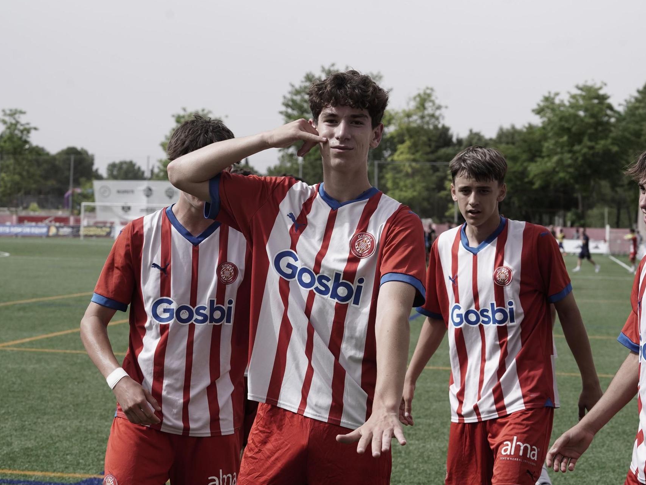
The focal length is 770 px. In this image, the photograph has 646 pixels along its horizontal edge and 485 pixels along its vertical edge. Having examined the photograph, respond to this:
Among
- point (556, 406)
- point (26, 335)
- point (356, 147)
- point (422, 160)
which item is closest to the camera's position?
point (356, 147)

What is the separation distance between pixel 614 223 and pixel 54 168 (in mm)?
47714

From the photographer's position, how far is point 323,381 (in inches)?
102

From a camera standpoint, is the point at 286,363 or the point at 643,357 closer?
the point at 286,363

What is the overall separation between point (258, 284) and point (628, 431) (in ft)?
18.0

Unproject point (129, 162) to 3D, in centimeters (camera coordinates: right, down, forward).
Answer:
(-1530, -628, 6024)

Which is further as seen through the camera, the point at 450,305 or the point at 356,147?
the point at 450,305

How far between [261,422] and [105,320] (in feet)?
3.19

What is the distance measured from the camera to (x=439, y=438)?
6620mm

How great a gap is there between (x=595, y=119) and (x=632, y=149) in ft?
10.5

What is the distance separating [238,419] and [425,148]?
2329 inches

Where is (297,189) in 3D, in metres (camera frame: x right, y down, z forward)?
(-0.09, -0.19, 2.73)

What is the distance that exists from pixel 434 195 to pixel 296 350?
47919mm

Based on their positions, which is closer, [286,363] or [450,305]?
[286,363]

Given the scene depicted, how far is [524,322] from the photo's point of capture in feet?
13.4

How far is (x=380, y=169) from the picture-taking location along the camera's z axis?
170 ft

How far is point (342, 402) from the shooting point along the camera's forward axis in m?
2.56

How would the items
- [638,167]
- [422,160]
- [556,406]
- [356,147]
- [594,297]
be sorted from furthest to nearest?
[422,160]
[594,297]
[556,406]
[638,167]
[356,147]

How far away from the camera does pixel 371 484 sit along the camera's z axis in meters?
2.54

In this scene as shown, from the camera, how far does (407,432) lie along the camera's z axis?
270 inches

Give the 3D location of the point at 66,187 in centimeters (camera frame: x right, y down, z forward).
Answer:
(-1941, -416, 5765)

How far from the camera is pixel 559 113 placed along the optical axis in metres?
53.6

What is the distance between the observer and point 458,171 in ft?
14.4
